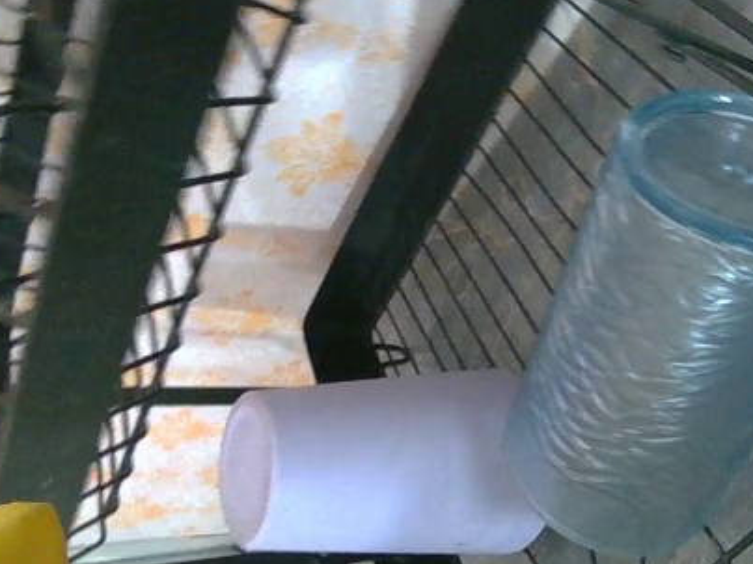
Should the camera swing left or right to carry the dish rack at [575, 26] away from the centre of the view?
left
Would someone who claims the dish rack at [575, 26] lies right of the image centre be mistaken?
no
